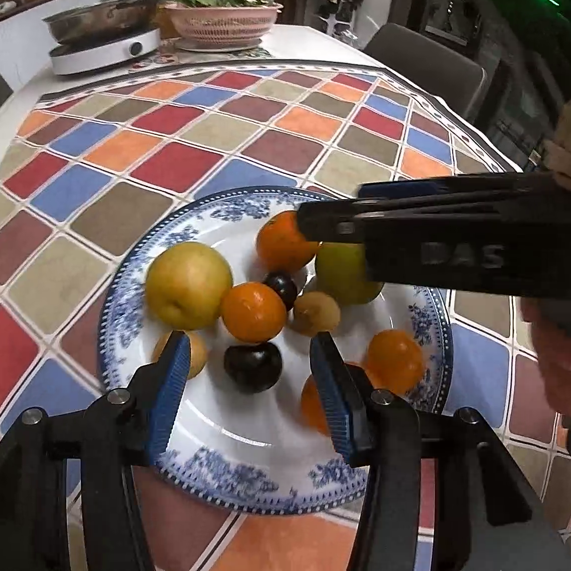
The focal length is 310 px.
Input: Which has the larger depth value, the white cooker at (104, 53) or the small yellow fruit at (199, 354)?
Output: the white cooker
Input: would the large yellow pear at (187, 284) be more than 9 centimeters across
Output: no
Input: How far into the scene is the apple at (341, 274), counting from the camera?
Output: about 16.6 centimeters
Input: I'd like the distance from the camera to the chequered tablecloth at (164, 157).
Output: about 28.3 centimeters
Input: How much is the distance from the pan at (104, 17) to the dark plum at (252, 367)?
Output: about 61.0 centimeters
